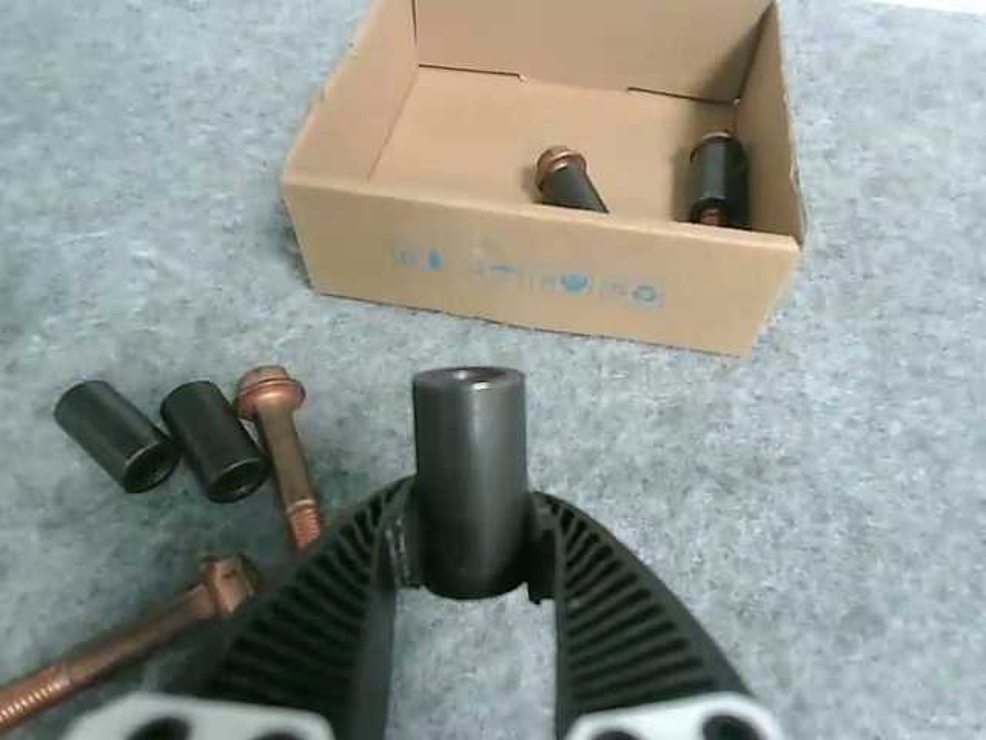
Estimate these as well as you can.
Q: I'm wondering whether the bare sleeve at (470, 463) is less wide than 3 centimeters. (yes/no)
A: Yes
Q: Tell me the actual length of the bare sleeve at (470, 463). A rough figure will do.
A: 4 centimeters
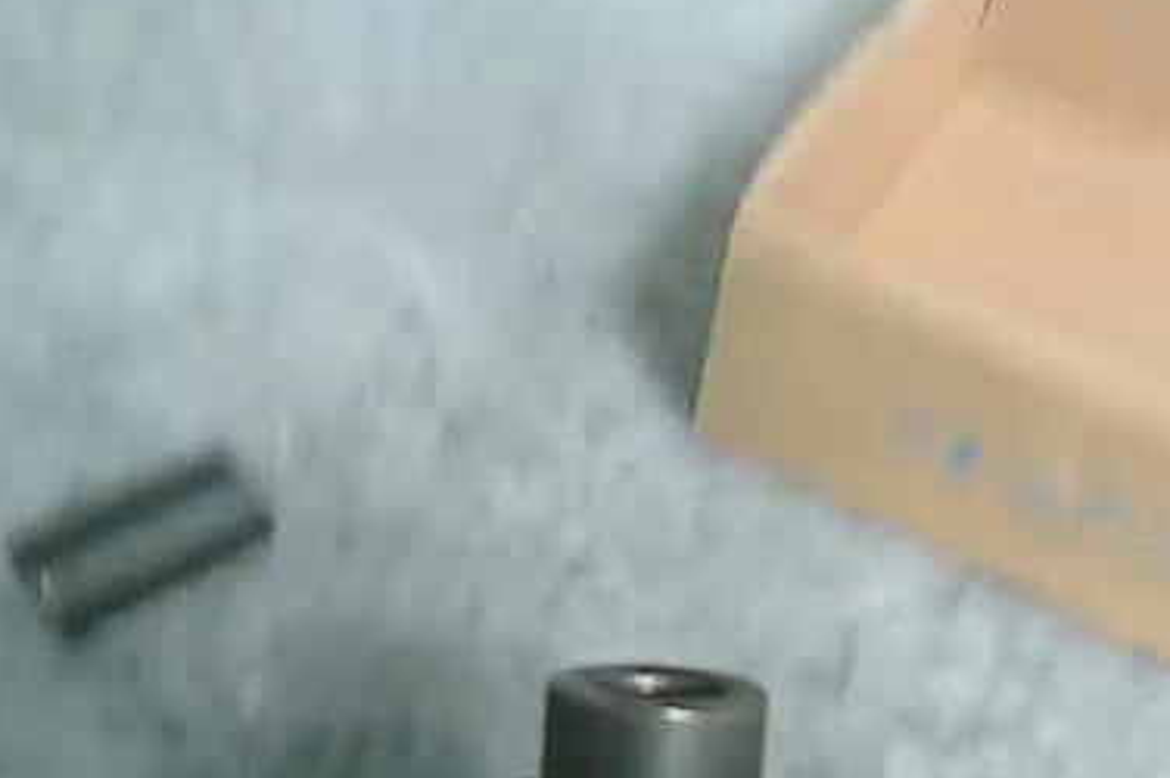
Q: I'm wondering whether the loose dark sleeve at (141, 536) is less wide than 4.1 centimeters. (yes/no)
A: Yes
Q: Tell me the actual length of the loose dark sleeve at (141, 536). A rough figure will do.
A: 3 centimeters
